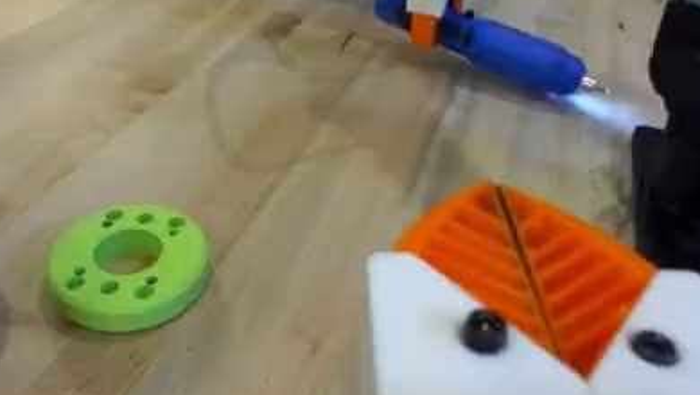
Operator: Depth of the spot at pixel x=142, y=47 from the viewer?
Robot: ~61.1 cm
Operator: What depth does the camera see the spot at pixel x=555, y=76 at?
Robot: ~59.3 cm
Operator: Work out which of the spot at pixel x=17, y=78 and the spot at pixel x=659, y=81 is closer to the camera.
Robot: The spot at pixel x=659, y=81
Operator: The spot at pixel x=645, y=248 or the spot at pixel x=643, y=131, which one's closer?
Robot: The spot at pixel x=645, y=248
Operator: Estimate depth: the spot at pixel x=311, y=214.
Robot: ~44.0 cm
